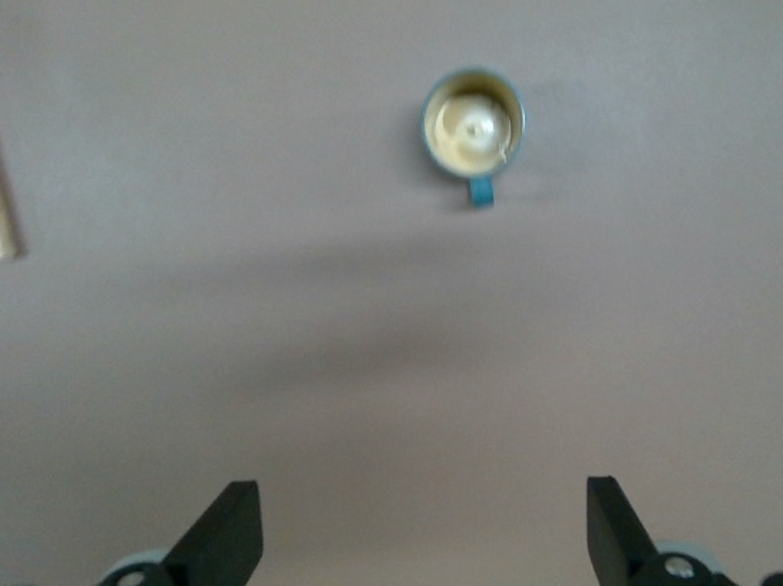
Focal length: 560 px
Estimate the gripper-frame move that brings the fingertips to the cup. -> To bring the fingertips to the cup, the gripper must move 0.025 m to the right, 0.174 m up and 0.373 m forward.
